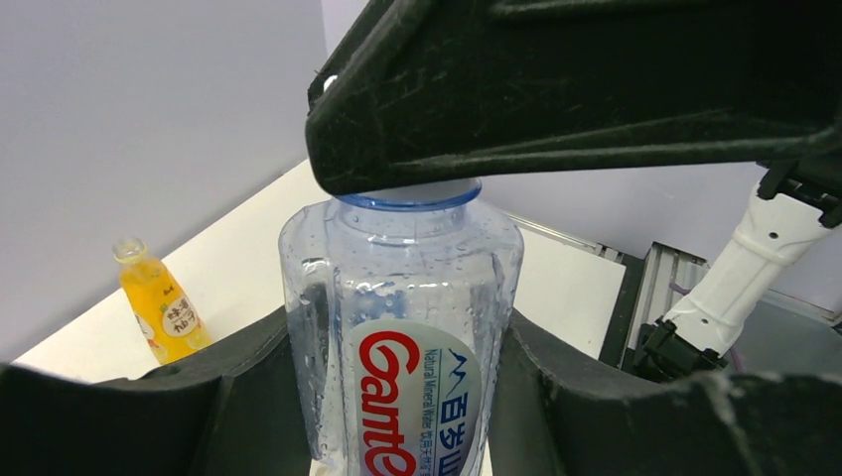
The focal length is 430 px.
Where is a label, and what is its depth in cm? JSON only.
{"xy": [416, 366], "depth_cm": 8.1}
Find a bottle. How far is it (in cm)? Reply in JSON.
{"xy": [401, 257], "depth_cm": 7.9}
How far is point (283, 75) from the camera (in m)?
0.83
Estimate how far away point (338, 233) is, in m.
0.08
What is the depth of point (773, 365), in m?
0.62
